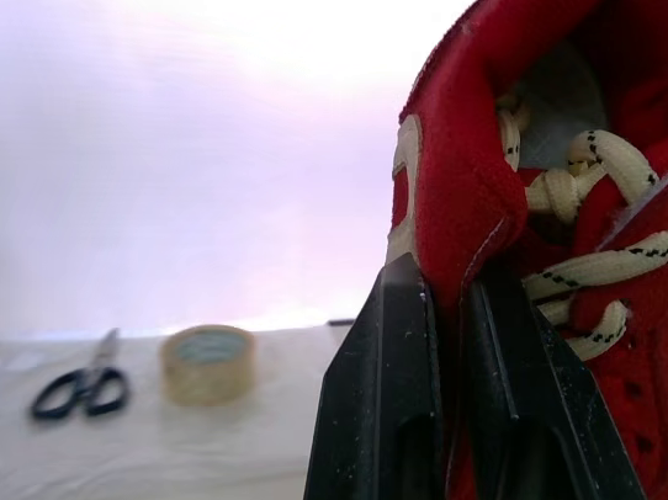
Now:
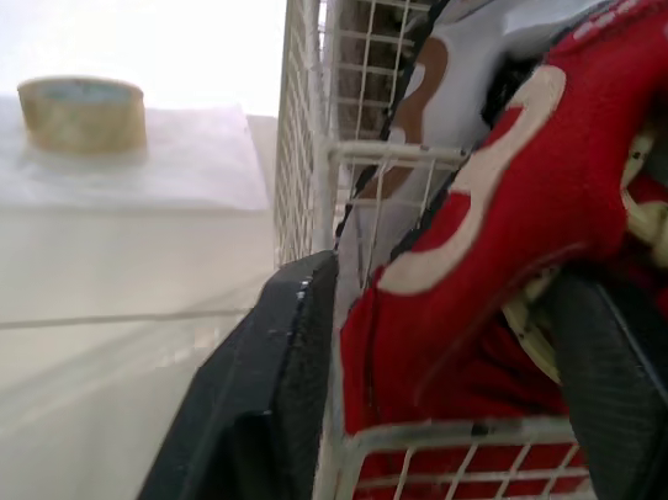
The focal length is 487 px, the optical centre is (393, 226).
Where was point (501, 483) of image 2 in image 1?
out of view
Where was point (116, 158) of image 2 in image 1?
[237, 408]
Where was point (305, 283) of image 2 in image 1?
on the gripper
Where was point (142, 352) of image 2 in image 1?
out of view
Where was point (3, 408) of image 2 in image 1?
out of view
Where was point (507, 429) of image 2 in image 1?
out of view
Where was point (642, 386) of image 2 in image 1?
on the gripper
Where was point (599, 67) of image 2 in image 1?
on the gripper
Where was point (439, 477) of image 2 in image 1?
out of view
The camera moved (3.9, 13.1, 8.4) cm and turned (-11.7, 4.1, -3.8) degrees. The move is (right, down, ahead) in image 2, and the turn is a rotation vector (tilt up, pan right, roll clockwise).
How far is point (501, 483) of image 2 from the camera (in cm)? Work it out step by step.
In image 1: out of view, so can't triangulate
Estimated depth: about 12.6 cm
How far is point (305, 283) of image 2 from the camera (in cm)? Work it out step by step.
In image 1: it moves with the camera, so can't triangulate
Estimated depth: about 8.0 cm
